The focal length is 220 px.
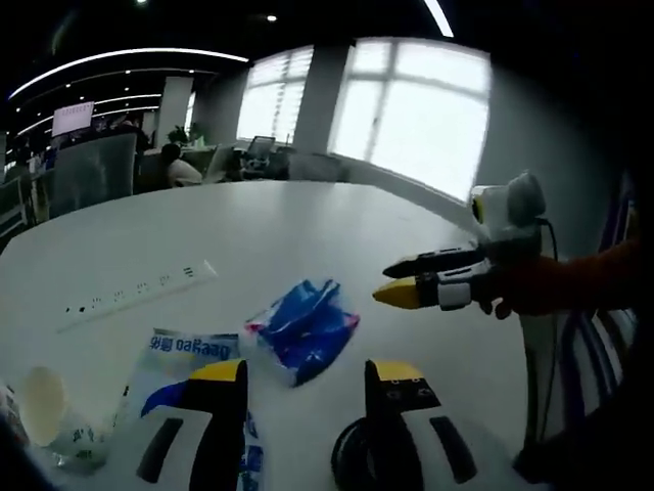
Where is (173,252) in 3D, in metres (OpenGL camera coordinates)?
(-0.269, 0.013, -0.337)

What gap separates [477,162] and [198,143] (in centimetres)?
370.0

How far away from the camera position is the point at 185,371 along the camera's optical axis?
16.1 cm

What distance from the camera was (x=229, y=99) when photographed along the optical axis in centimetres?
352.5

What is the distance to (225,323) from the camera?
0.24m

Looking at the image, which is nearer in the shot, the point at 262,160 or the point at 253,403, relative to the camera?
the point at 253,403

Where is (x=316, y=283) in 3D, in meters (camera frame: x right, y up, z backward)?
(-0.004, -0.038, -0.337)

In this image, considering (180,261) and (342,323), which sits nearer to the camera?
(342,323)

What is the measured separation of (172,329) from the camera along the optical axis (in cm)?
20.9

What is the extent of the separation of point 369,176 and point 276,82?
252.3 centimetres

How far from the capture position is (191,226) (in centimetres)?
42.5

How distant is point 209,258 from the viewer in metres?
0.34

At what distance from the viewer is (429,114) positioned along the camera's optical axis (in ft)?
5.40

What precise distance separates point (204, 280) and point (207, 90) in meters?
6.51

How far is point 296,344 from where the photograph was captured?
219 mm

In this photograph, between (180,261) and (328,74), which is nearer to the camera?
(180,261)

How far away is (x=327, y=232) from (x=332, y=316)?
27.8 centimetres
